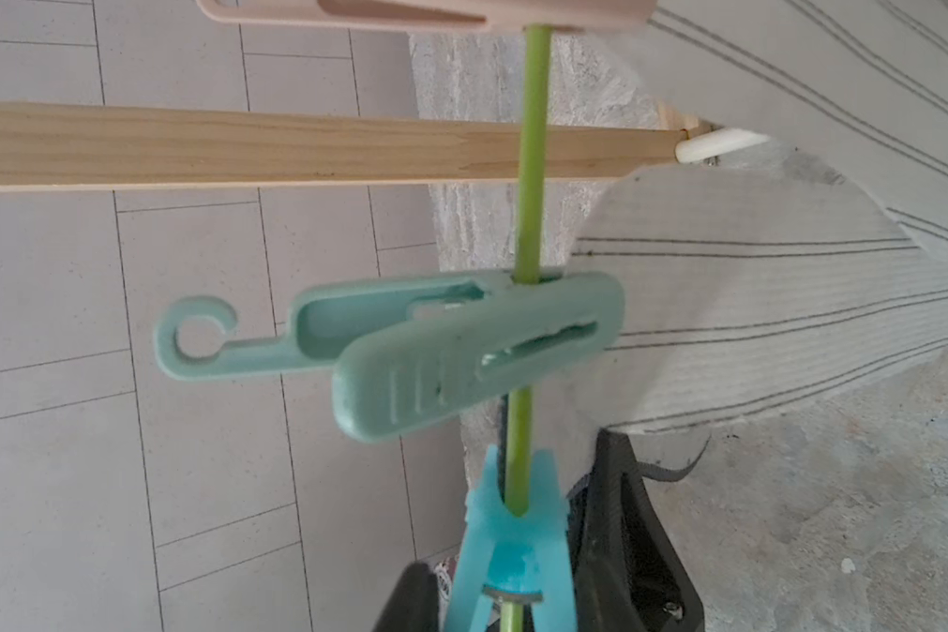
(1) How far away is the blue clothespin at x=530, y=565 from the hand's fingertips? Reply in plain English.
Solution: Straight-line range from the fingertips to the blue clothespin at x=530, y=565: 0.006 metres.
